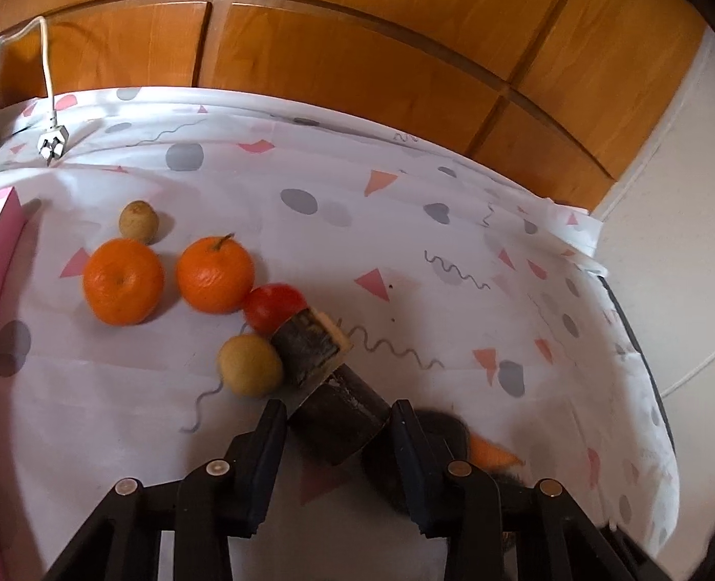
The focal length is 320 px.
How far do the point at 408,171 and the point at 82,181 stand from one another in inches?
12.85

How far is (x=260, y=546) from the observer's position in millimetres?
85

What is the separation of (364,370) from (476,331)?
10.4 cm

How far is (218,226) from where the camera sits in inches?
7.34

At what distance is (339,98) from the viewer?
342 millimetres

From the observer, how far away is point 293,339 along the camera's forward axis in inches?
4.99

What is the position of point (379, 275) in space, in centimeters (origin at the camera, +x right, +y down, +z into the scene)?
(1.5, -1.0, 21.6)

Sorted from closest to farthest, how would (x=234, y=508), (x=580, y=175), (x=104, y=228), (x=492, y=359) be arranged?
(x=234, y=508)
(x=104, y=228)
(x=492, y=359)
(x=580, y=175)

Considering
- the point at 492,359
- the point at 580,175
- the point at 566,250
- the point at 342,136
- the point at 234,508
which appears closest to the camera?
the point at 234,508

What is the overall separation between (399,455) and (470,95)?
1.447 feet

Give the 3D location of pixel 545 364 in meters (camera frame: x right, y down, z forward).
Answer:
(0.163, 0.058, 0.231)

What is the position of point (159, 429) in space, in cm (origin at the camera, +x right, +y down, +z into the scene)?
(-7.9, 5.4, 9.9)

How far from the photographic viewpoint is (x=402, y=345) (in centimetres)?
18.1

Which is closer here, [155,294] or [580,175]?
[155,294]

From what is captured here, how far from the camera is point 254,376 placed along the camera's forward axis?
0.118 m

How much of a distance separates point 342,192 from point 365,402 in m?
0.195

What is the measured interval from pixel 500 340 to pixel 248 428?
19.1 centimetres

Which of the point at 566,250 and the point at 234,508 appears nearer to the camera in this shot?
the point at 234,508

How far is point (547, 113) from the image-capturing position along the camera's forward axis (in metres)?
0.374

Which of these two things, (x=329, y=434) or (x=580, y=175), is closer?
(x=329, y=434)

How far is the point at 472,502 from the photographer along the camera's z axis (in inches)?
2.33

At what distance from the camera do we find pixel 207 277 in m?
0.130

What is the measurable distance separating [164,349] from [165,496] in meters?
0.079
